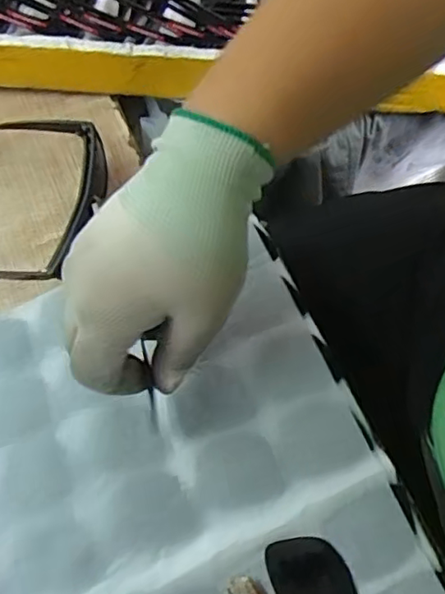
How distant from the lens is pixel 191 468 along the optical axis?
360 millimetres

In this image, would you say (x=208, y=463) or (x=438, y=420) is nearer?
(x=208, y=463)

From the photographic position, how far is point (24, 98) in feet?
1.89

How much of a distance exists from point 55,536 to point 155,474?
0.225ft

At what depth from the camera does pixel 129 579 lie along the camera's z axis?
33.3 centimetres

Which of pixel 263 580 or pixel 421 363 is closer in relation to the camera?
pixel 263 580

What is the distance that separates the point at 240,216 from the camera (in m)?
0.29

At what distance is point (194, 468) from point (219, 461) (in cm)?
1.6

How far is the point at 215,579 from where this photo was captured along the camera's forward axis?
0.34 metres

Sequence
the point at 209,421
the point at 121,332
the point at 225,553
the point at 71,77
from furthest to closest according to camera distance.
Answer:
the point at 71,77 > the point at 209,421 > the point at 225,553 > the point at 121,332

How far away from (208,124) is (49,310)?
0.638 ft

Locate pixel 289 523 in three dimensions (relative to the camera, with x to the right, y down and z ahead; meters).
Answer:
(0.039, 0.133, 0.340)

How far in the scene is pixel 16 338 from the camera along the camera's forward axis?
395mm

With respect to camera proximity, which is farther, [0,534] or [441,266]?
[441,266]

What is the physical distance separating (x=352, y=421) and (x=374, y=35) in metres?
0.22

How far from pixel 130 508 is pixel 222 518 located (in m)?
0.06

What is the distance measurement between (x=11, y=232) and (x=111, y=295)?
0.972ft

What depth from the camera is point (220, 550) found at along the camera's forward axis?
1.101 ft

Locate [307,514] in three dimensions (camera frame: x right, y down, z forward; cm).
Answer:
(5.0, 12.8, 34.2)

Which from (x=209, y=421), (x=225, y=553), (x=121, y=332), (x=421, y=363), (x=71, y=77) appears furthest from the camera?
(x=71, y=77)

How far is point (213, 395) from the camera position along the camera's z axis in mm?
375

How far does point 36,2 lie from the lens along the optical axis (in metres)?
0.52

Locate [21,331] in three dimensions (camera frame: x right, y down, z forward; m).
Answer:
(-0.138, 0.024, 0.398)
